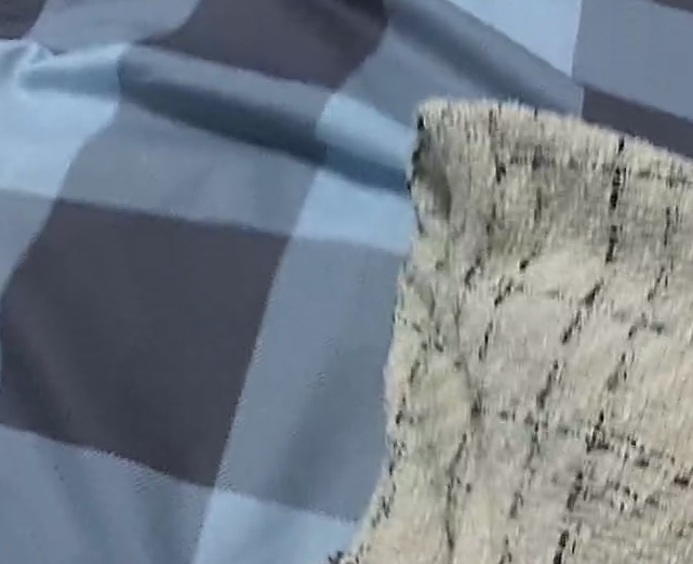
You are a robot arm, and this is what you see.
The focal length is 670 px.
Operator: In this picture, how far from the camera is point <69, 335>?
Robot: 0.176 m
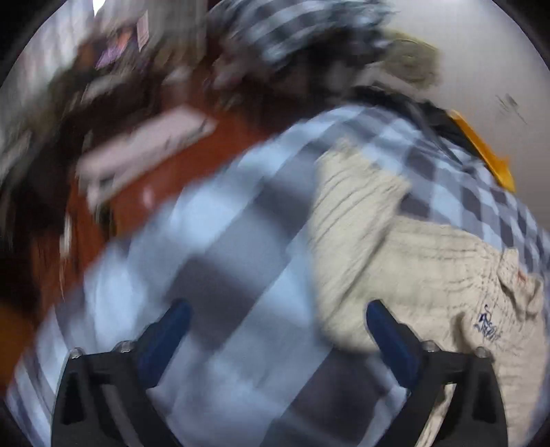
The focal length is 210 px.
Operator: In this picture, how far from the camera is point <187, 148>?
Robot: 1.031 m
